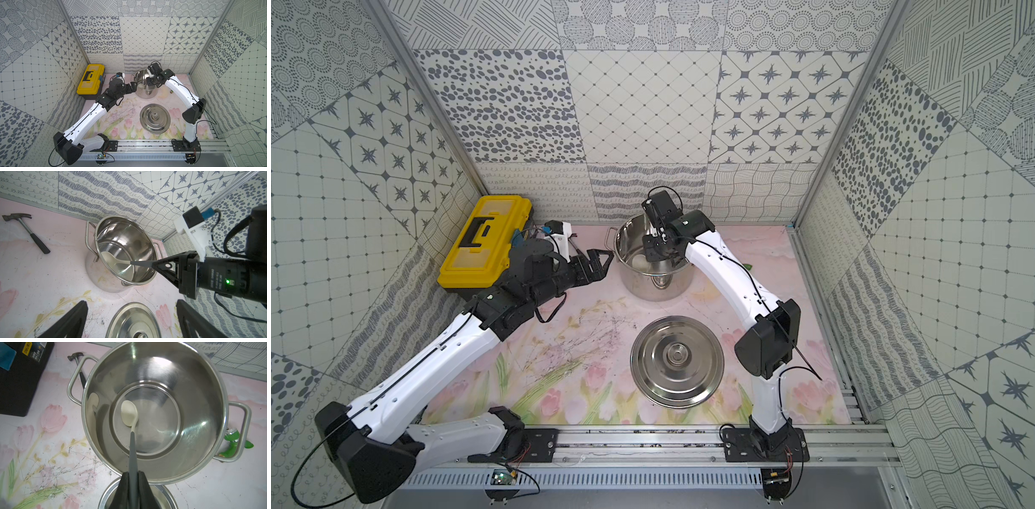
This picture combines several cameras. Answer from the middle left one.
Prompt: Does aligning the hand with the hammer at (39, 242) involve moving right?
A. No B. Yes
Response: A

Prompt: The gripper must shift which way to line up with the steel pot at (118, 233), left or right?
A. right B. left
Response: B

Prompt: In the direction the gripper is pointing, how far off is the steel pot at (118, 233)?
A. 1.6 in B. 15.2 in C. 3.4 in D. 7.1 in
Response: B

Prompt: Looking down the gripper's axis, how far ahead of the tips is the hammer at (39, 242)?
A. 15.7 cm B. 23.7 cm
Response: B

